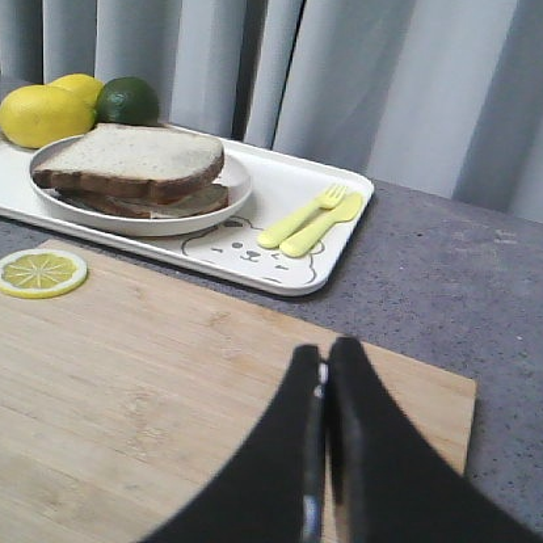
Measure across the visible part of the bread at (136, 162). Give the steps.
Real size: about 14.1 cm
Edge pixels: (60, 152), (218, 173)
Apparent size = sqrt((218 - 60)^2 + (173 - 152)^2) = 159 px
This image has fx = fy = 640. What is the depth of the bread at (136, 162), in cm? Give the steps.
Depth = focal length * real size / apparent size = 640 * 14.1 / 159 = 56.8 cm
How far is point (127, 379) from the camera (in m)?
0.37
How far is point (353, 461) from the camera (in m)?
0.08
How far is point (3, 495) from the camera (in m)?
0.29
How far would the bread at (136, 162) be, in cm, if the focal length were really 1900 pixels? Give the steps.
Depth = focal length * real size / apparent size = 1900 * 14.1 / 159 = 168.5 cm
